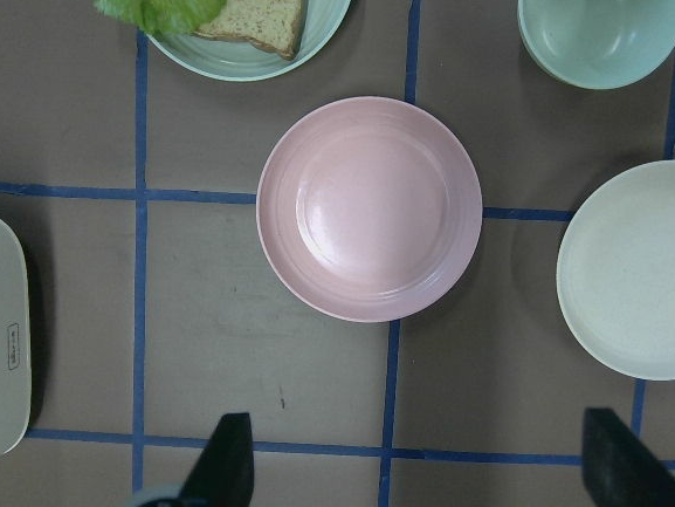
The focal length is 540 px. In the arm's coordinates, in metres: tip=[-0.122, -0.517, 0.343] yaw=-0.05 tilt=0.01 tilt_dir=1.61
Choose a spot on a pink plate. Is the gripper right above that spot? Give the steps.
Pink plate: at (370, 205)
Going straight down, the gripper lands at: (385, 252)
Offset right in the image ≈ -0.013 m
Offset up in the image ≈ 0.043 m
Image right, in the arm's axes = (cos(yaw), sin(yaw)) = (cos(-0.05), sin(-0.05)) = (0.999, -0.050)
Image up, in the arm's axes = (-sin(yaw), cos(yaw)) = (0.050, 0.999)
Move = offset right × image right + offset up × image up = -0.013 × (0.999, -0.050) + 0.043 × (0.050, 0.999) = (-0.011, 0.044) m
New position = tip + move = (-0.122, -0.517) + (-0.011, 0.044) = (-0.133, -0.473) m
Length of the move = √((-0.011)² + 0.044²) = 0.045 m
Lined up (within 0.02 m)? 0.045 ≥ 0.02, so no
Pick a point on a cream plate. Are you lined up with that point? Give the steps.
Cream plate: at (651, 273)
Going straight down, the gripper lands at: (385, 252)
Offset right in the image ≈ 0.247 m
Offset up in the image ≈ -0.023 m
Image right, in the arm's axes = (cos(yaw), sin(yaw)) = (cos(-0.05), sin(-0.05)) = (0.999, -0.050)
Image up, in the arm's axes = (-sin(yaw), cos(yaw)) = (0.050, 0.999)
Move = offset right × image right + offset up × image up = 0.247 × (0.999, -0.050) + (-0.023) × (0.050, 0.999) = (0.246, -0.035) m
New position = tip + move = (-0.122, -0.517) + (0.246, -0.035) = (0.124, -0.552) m
Length of the move = √(0.246² + (-0.035)²) = 0.248 m
Lined up (within 0.02 m)? 0.248 ≥ 0.02, so no
